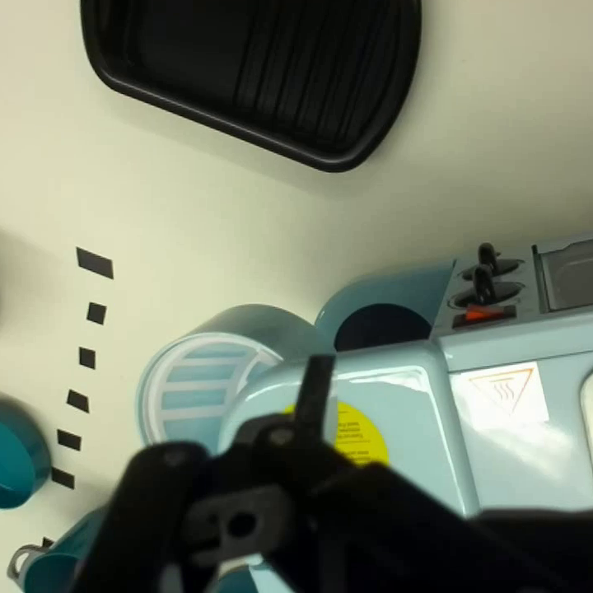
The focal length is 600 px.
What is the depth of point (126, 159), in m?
0.510
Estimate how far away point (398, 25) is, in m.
0.425
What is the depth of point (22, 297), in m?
0.576
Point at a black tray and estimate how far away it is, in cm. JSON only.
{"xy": [283, 71], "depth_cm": 46.1}
